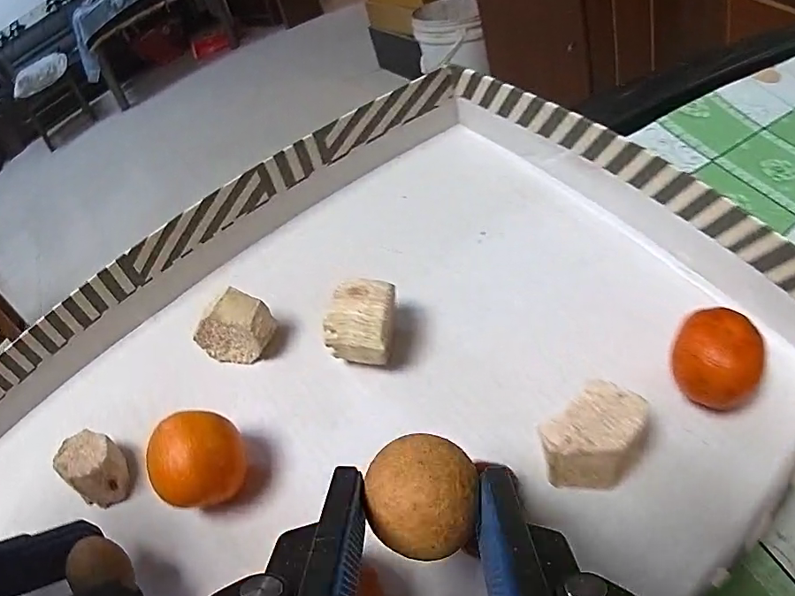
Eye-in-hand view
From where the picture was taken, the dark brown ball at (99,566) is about 0.131 m away.
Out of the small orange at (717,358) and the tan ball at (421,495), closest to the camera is the tan ball.
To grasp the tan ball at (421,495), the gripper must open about 0.024 m.
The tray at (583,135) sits 0.205 m from the camera.
